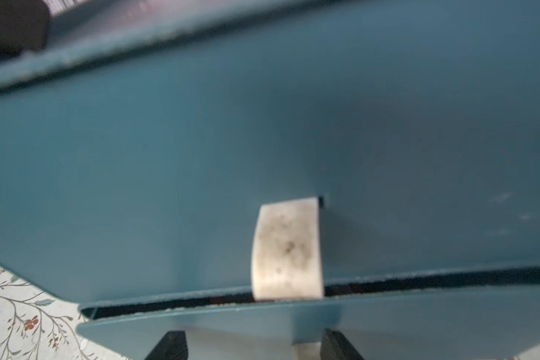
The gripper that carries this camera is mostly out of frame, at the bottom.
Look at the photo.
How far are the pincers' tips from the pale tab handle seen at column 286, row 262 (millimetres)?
About 64 millimetres
